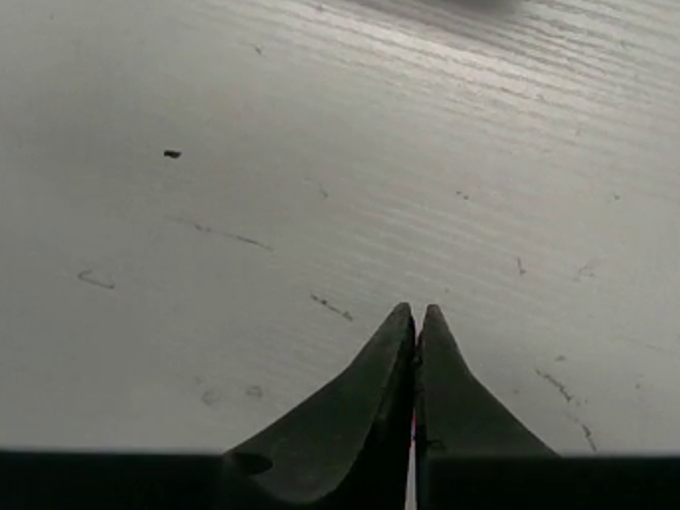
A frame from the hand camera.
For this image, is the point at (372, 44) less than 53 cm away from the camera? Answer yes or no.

yes

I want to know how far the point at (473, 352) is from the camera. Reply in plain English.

That's 25.9 cm.

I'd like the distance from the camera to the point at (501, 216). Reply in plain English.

The depth is 25.3 cm.

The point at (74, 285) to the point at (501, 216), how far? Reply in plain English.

They're about 14.8 cm apart.

